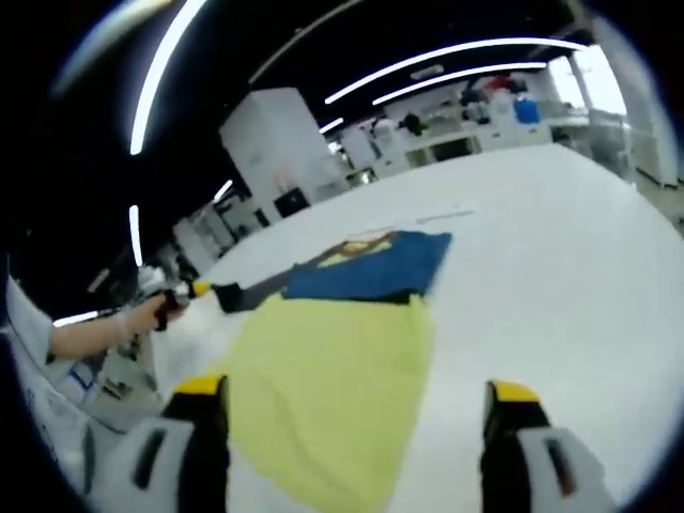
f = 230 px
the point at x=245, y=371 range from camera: 0.291 m
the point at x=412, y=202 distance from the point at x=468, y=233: 0.271 m
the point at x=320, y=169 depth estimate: 2.806 m
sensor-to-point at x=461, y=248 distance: 0.301 m
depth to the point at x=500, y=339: 0.165 m
